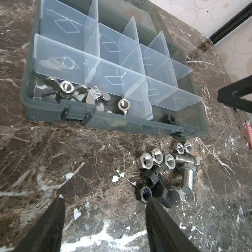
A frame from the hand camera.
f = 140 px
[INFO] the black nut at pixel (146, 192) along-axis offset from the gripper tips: 79 mm
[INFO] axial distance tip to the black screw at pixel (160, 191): 78 mm
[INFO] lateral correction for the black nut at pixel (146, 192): 62 mm to the right
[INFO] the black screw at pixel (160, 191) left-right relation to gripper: right
